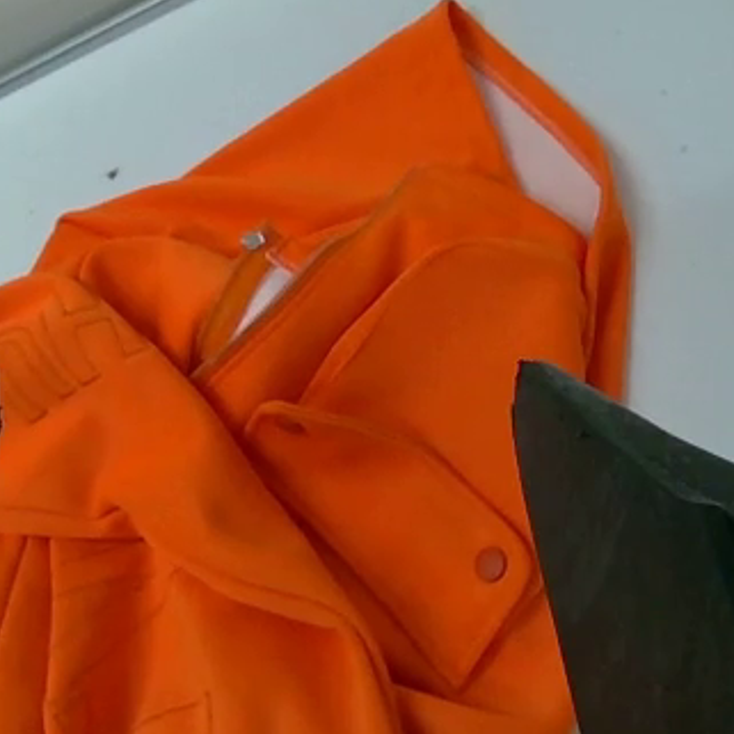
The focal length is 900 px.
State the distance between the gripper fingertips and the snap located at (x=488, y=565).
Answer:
approx. 29.5 centimeters
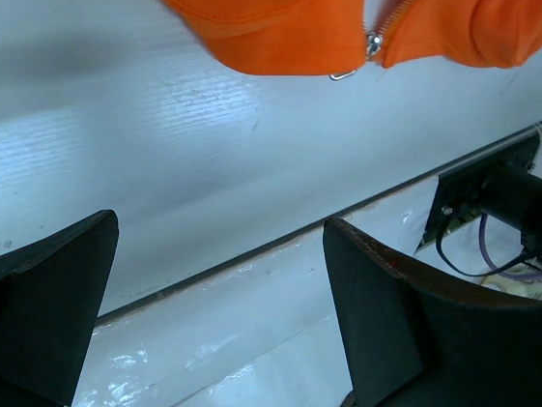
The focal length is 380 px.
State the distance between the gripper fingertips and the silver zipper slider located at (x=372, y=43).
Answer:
approx. 18.0 centimeters
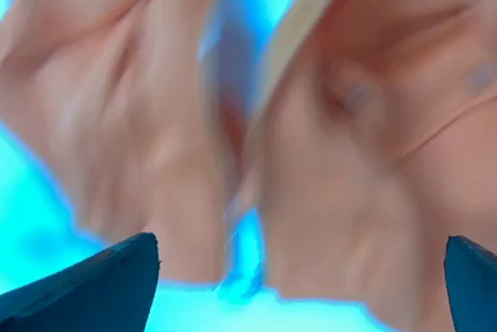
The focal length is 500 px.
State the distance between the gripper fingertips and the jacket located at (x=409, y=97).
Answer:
approx. 17.6 centimeters
